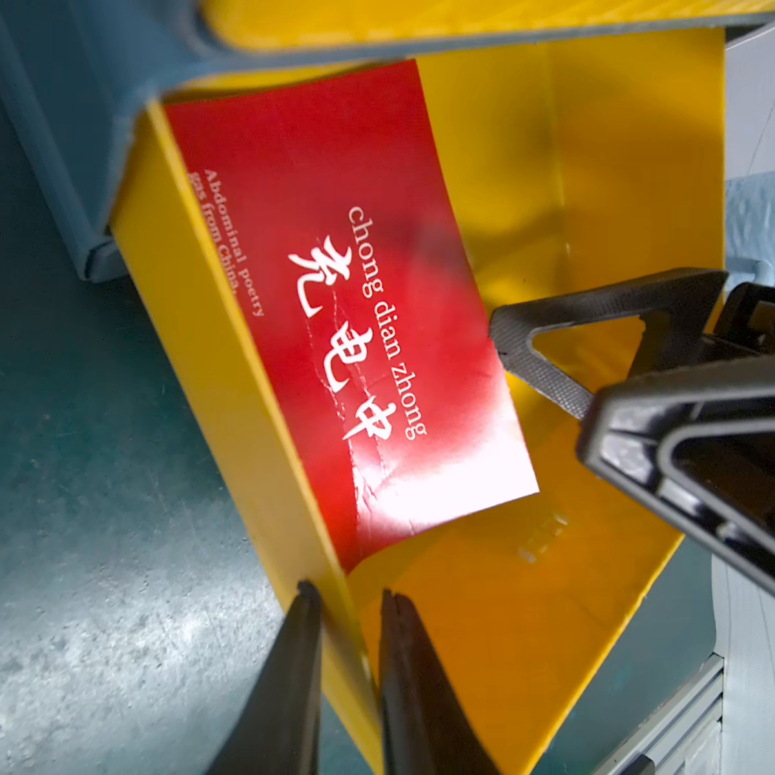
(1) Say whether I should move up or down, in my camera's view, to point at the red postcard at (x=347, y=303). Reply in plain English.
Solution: Going by the hand-eye camera, the hand must shift toward the red postcard at (x=347, y=303) up.
